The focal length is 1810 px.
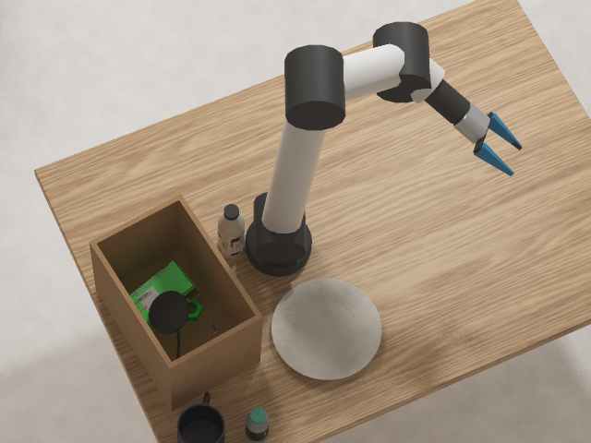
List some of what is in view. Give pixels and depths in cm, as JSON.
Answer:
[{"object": "plate", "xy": [326, 329], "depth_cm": 357.9}, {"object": "coaster", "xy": [169, 312], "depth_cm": 347.9}]

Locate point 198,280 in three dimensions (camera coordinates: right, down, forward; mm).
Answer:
(-195, 117, 3616)

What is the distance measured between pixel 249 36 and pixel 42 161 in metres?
0.63

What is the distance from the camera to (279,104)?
12.491 ft

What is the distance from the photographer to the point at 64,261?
4355 millimetres

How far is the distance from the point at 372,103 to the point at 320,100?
2.632 feet

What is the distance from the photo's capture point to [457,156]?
377.0 centimetres

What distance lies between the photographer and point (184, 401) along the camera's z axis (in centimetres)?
348.5

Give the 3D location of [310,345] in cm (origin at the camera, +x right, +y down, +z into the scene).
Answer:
(3.0, 24.5, 356.2)

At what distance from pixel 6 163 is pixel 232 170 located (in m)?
0.94

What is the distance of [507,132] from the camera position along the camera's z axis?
11.031 feet

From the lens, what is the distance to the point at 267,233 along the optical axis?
3.52 meters

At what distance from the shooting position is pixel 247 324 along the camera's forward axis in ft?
10.97

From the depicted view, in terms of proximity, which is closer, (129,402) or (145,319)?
(145,319)

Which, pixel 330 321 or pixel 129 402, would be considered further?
pixel 129 402

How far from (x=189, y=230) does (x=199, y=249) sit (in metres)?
0.04

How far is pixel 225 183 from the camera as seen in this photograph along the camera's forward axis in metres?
3.72

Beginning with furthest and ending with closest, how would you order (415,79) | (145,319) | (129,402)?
(129,402)
(145,319)
(415,79)
